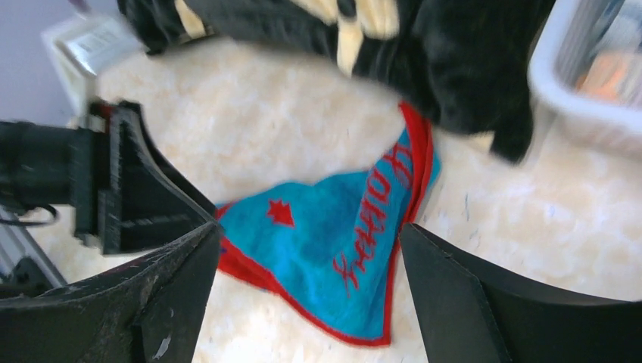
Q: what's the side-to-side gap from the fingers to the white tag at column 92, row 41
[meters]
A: left 0.137 m
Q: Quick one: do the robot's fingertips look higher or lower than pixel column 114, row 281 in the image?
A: higher
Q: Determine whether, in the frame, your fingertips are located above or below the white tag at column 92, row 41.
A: below
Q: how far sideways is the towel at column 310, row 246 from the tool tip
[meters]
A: left 0.006 m
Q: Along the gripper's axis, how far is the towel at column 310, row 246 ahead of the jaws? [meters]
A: 0.072 m
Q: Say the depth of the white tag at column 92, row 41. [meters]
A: 0.199 m
